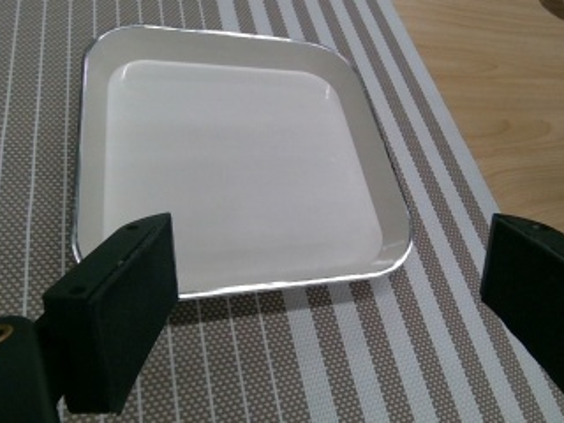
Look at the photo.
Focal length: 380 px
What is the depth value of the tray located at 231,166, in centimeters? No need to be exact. Roughly 20 centimeters from the viewpoint.
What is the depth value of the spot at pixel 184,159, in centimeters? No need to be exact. Roughly 19 centimeters from the viewpoint.
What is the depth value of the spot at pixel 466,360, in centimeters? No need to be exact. Roughly 18 centimeters from the viewpoint.
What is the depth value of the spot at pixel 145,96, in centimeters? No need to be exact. Roughly 21 centimeters from the viewpoint.
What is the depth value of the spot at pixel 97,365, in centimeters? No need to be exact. Roughly 6 centimeters from the viewpoint.
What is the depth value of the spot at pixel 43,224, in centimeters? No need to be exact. Roughly 16 centimeters from the viewpoint.
